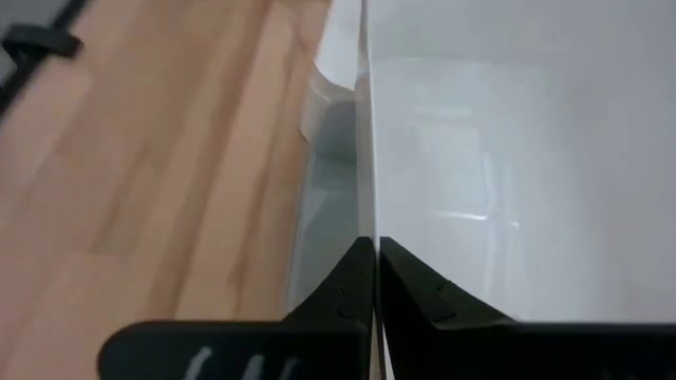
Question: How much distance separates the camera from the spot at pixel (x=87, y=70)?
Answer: 0.334 meters

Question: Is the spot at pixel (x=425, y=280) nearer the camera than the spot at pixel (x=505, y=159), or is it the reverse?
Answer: the spot at pixel (x=425, y=280)

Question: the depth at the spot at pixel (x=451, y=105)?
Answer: 0.251 meters

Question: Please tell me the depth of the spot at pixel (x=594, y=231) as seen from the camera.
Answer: 0.239 meters

